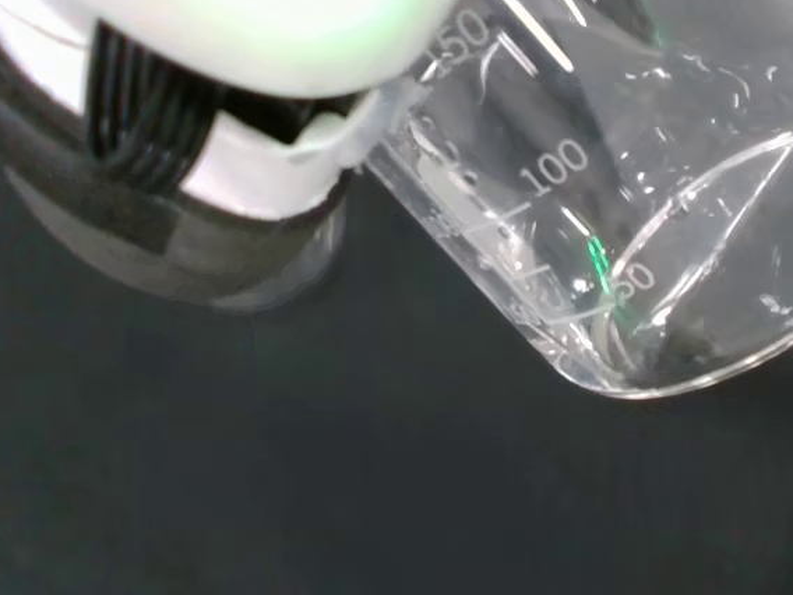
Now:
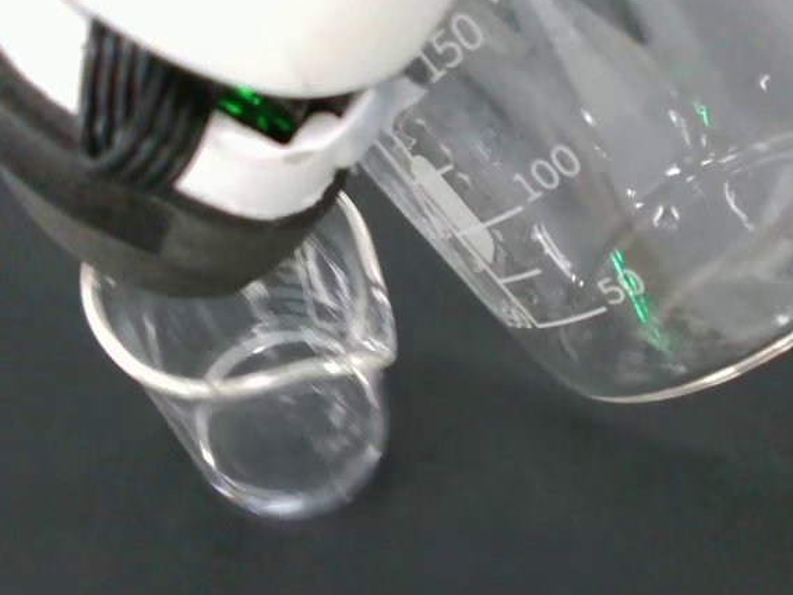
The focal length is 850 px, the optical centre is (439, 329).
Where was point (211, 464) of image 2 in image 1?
hidden
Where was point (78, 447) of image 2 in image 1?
[8, 188]
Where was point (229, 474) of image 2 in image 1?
hidden
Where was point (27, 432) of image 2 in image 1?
out of view
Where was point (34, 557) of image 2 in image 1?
out of view
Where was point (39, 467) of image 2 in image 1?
out of view
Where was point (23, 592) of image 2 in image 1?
out of view
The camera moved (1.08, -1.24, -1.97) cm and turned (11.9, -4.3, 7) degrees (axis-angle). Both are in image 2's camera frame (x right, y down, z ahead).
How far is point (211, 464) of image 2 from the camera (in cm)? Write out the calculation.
Same point in image 1: hidden, so can't triangulate
Depth ≈ 28.3 cm
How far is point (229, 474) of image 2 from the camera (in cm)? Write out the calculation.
Same point in image 1: hidden, so can't triangulate
Depth ≈ 28.2 cm
